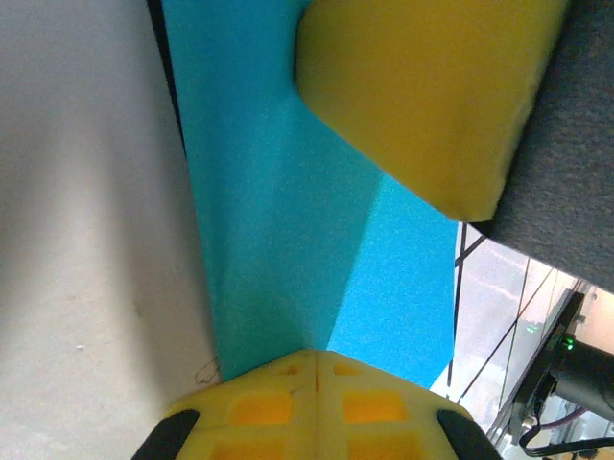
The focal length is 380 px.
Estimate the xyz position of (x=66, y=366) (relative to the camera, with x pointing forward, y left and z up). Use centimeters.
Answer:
(5.2, 3.3, -1.9)

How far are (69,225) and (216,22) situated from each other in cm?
3.3

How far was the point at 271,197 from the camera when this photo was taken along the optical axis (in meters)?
0.069

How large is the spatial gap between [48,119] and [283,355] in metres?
0.063

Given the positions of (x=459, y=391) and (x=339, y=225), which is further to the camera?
(x=459, y=391)

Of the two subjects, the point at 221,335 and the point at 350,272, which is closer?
the point at 221,335

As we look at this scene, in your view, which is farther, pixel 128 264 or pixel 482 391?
pixel 482 391

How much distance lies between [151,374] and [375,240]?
6.0cm

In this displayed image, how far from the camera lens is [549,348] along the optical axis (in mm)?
373

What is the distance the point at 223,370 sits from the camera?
7.3cm

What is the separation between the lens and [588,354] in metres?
0.373

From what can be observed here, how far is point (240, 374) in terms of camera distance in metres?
0.077

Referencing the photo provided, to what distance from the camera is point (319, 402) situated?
0.067 meters

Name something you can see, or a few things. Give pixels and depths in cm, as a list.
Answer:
- paper (287, 221): 7.3 cm

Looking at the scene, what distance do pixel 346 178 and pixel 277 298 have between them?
0.097ft

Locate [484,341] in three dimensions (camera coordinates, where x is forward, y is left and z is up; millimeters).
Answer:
(209, -100, -61)

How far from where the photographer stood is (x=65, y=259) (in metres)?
0.048

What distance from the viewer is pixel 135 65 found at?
4.8 centimetres
